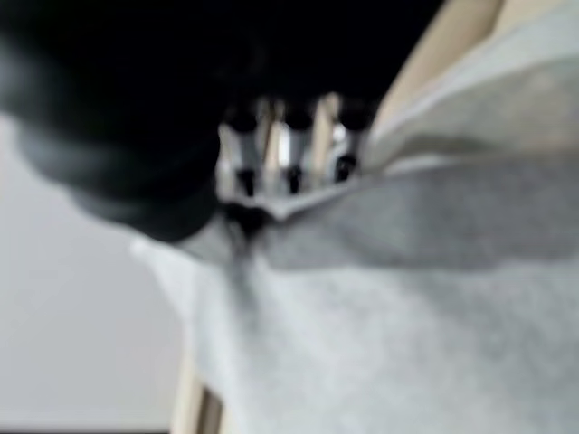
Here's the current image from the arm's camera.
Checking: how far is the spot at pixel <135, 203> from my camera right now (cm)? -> 6.6 centimetres
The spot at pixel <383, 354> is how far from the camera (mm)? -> 93 millimetres
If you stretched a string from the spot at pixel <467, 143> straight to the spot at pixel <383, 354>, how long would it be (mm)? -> 91 millimetres
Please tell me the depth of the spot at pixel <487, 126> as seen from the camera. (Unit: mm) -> 114 millimetres
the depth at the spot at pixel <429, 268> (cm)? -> 9.5 centimetres
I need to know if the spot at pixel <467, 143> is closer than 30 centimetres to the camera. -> yep
